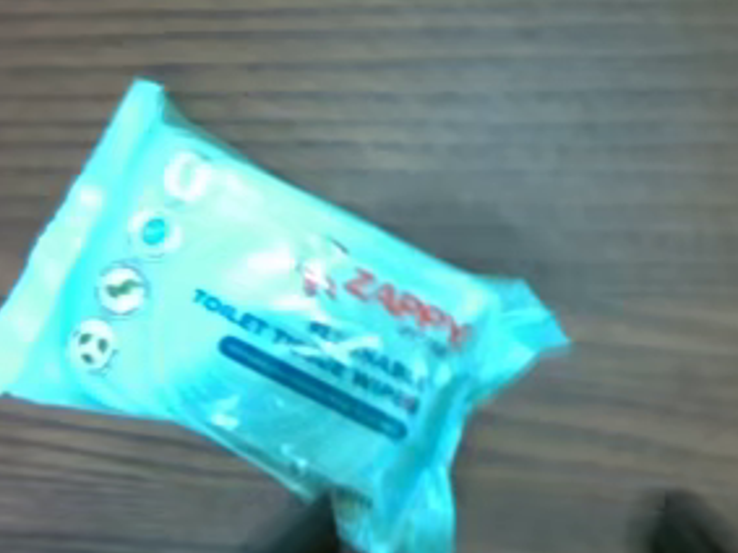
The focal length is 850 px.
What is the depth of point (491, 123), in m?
0.242
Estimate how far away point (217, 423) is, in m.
0.212
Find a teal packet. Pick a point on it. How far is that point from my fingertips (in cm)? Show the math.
Where the fingertips would meet: at (488, 533), depth ≈ 9.5 cm
Teal packet: at (217, 309), depth ≈ 21.1 cm
Forward = object depth − fingertip depth = 21.1 − 9.5 = 11.6 cm
Right of the fingertips ≈ -6.8 cm
Down from the fingertips ≈ -1.3 cm
Straight-line distance = √(forward² + right² + down²) = √(11.6² + (-6.8)² + (-1.3)²) = 13.5 cm
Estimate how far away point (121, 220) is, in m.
0.218
